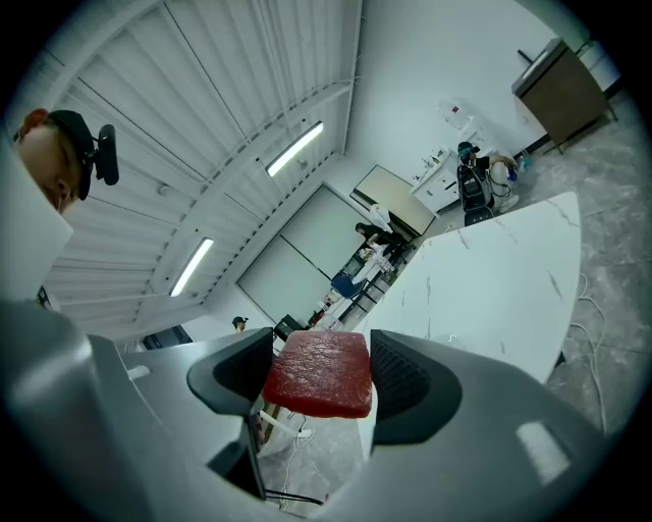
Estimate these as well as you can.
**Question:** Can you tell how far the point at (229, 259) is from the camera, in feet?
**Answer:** 11.7 ft

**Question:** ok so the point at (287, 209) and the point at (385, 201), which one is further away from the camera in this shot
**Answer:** the point at (287, 209)

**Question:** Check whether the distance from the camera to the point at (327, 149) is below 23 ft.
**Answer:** yes

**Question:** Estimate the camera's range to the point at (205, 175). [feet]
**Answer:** 5.1 ft

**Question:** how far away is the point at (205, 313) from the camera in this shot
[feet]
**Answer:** 11.9 ft

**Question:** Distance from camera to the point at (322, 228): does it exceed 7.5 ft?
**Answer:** yes

